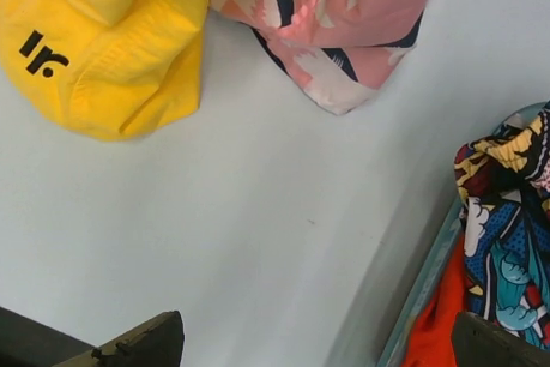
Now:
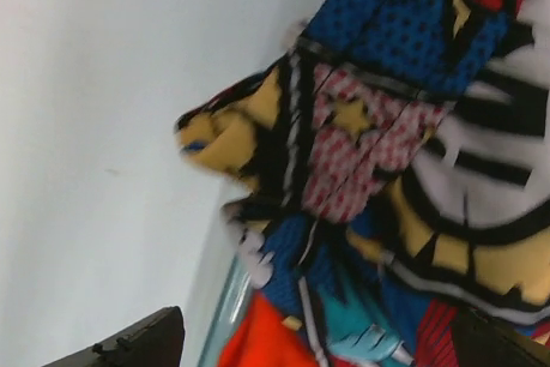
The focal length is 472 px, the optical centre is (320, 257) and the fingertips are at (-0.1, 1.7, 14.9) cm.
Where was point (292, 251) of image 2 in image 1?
[498, 229]
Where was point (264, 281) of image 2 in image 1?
[471, 253]
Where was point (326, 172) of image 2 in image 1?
out of view
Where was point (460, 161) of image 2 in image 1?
out of view
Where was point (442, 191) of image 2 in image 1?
out of view
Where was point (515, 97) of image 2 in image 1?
out of view
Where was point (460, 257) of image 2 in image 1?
out of view
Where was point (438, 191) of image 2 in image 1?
out of view
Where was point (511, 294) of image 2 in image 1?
out of view
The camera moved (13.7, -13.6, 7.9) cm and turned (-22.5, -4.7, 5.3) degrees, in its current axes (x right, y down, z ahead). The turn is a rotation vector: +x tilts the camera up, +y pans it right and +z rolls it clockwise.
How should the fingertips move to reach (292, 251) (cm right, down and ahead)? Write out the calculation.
Same point in image 1: (498, 229)
Lens distortion: small
Corrected for the turn = (498, 229) rotated by (22.5, 4.7, -5.3) degrees = (556, 1)
Parallax in x = 556 - 292 = 264 px
Pixels from centre = 556 - 320 = 236 px
Depth = (focal length * move right - pixels from centre * move ahead) / parallax = (472 * 13.7 - 236 * 7.9) / 264 = (6466.4 - 1864.4) / 264 = 4602 / 264 = 17.4 cm
Right of the camera = (x - centre x) * depth / focal length = (292 - 320) * 17.4 / 472 = -1.0 cm
Down from the camera = (y - centre y) * depth / focal length = (251 - 257) * 17.4 / 472 = -0.2 cm
Offset = (right, down, depth) - fingertips = (-1.0, -0.2, 17.4) - (-0.1, 1.7, 14.9) = (-0.9, -1.9, 2.5) cm
Between the fingers? no
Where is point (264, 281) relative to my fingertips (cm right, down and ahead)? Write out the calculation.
Same point in image 1: (471, 253)
Lens distortion: small
Corrected for the turn = (471, 253) rotated by (22.5, 4.7, -5.3) degrees = (522, 35)
Parallax in x = 522 - 264 = 258 px
Pixels from centre = 522 - 320 = 202 px
Depth = (focal length * move right - pixels from centre * move ahead) / parallax = (472 * 13.7 - 202 * 7.9) / 258 = (6466.4 - 1595.8) / 258 = 4870.6 / 258 = 18.9 cm
Right of the camera = (x - centre x) * depth / focal length = (264 - 320) * 18.9 / 472 = -2.2 cm
Down from the camera = (y - centre y) * depth / focal length = (281 - 257) * 18.9 / 472 = 1.0 cm
Offset = (right, down, depth) - fingertips = (-2.2, 1.0, 18.9) - (-0.1, 1.7, 14.9) = (-2.1, -0.7, 4.0) cm
Between the fingers? no
